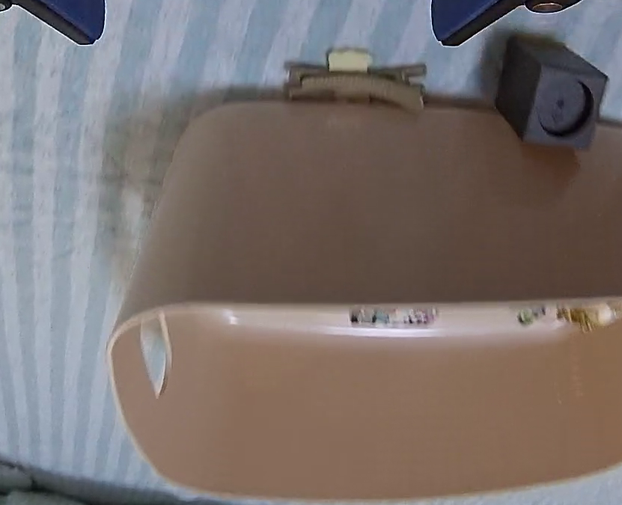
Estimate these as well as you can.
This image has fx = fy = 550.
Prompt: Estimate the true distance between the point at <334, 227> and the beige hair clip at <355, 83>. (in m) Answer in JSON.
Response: {"value_m": 0.081}

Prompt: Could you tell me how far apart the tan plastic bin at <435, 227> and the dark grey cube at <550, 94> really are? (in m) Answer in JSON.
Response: {"value_m": 0.077}

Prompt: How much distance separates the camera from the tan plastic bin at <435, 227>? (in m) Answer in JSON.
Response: {"value_m": 0.174}

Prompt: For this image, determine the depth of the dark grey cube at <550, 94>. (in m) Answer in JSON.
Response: {"value_m": 0.196}

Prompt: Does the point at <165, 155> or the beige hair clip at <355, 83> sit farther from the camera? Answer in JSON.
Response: {"value": "point at <165, 155>"}

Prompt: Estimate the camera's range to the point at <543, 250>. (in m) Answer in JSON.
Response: {"value_m": 0.168}

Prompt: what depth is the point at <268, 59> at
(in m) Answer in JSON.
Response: {"value_m": 0.223}

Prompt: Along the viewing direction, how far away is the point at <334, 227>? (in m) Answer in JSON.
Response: {"value_m": 0.172}

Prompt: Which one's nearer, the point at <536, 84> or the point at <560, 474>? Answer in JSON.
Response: {"value": "point at <536, 84>"}

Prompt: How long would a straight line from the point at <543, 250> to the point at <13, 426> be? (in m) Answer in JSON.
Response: {"value_m": 0.541}

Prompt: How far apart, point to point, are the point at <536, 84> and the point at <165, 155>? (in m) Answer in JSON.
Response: {"value_m": 0.169}

